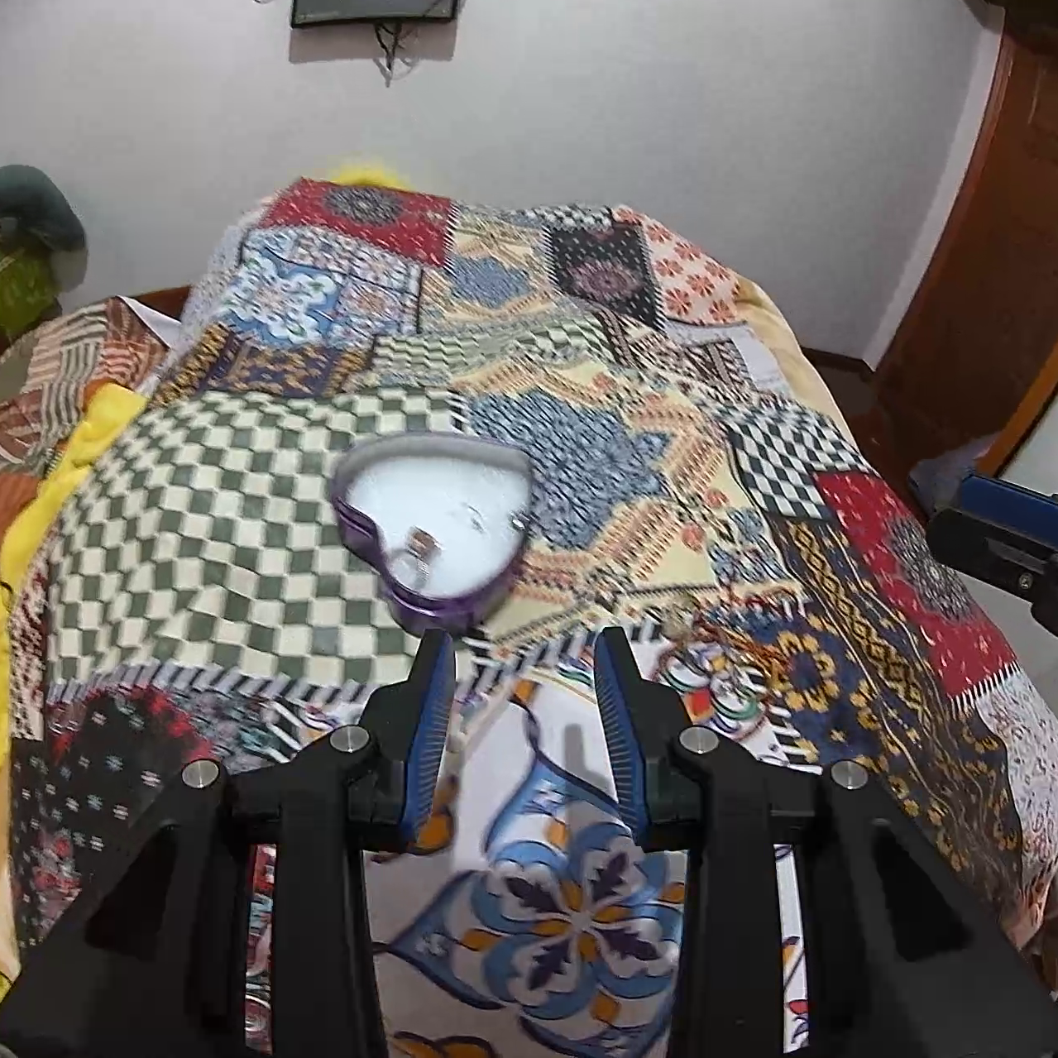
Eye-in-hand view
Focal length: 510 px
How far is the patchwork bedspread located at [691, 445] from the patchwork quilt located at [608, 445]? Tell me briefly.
Looks like 5.5 cm.
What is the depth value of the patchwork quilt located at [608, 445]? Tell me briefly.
31.9 cm from the camera.
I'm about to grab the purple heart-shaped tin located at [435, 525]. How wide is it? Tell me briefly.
Somewhere near 8.8 cm.
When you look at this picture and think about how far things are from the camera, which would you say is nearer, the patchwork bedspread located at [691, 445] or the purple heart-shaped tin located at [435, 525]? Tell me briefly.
It's the purple heart-shaped tin.
